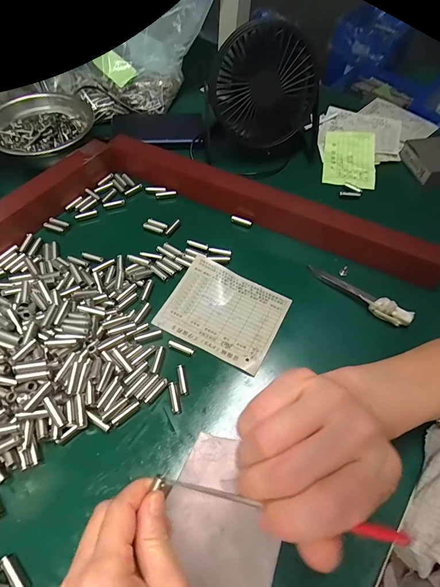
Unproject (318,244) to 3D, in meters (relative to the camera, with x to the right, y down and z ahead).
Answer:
(0.108, -0.054, 0.370)

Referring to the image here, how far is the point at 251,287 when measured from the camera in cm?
34.2

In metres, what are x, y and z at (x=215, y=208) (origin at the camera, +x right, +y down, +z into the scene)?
(-0.005, -0.102, 0.403)

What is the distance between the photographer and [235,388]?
0.290 metres

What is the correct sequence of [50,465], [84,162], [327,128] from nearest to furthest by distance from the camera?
[50,465]
[84,162]
[327,128]

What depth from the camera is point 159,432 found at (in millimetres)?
268

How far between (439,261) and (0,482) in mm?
405

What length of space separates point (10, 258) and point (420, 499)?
16.37 inches

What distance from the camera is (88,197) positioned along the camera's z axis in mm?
400

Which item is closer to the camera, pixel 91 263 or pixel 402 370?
pixel 402 370

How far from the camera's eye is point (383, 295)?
0.324m

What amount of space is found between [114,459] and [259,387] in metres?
0.129

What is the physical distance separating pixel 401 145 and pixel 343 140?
0.250 ft

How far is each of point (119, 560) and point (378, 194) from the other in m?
0.484

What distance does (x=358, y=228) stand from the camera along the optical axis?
338 millimetres

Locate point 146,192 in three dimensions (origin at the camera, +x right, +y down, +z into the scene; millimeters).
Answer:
(-91, -124, 413)

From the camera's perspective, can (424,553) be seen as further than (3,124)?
No

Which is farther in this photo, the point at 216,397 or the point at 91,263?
the point at 91,263

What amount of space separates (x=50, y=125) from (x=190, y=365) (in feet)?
1.106

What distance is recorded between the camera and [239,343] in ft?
1.012

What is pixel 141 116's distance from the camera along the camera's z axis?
498mm

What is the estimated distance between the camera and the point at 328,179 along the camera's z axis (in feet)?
1.416

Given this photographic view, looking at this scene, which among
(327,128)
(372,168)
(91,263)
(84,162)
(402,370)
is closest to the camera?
(402,370)
